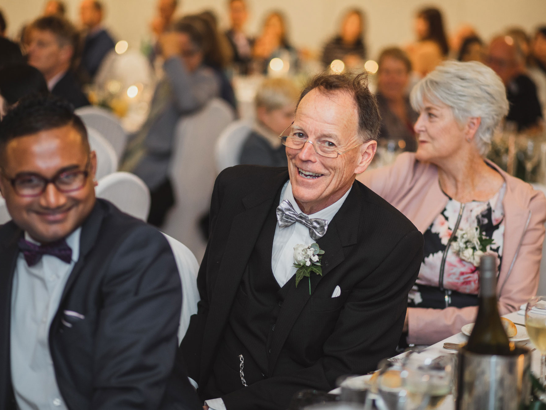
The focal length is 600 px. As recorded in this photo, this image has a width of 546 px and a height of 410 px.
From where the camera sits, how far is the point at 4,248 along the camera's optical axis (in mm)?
1483

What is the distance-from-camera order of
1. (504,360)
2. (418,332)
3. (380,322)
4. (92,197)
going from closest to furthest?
(504,360)
(92,197)
(380,322)
(418,332)

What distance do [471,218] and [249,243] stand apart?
3.24ft

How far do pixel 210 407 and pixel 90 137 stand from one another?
1.83 m

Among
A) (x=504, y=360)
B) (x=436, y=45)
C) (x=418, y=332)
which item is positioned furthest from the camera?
(x=436, y=45)

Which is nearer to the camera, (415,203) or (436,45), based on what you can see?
(415,203)

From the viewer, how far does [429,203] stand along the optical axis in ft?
7.96

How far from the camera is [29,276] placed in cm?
147

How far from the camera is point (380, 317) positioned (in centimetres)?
174

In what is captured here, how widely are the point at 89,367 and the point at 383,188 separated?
1.46m

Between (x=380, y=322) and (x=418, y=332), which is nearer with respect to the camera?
(x=380, y=322)

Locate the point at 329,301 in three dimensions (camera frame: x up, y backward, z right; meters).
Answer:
(-0.28, -1.77, 0.17)

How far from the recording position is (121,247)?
139 centimetres

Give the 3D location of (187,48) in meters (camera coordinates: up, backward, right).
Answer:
(1.24, -4.77, -0.67)

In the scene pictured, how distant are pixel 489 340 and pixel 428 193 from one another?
1.35 metres

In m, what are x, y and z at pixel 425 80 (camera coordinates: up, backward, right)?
(0.50, -2.42, 0.61)

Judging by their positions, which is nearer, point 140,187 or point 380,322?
point 380,322

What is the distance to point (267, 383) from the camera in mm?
1730

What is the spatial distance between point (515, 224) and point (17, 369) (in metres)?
1.76

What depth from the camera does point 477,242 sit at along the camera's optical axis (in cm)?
230

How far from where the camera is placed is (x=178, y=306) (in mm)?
1429

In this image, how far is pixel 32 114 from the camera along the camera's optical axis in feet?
4.41

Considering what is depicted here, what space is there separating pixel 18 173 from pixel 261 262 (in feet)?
2.60
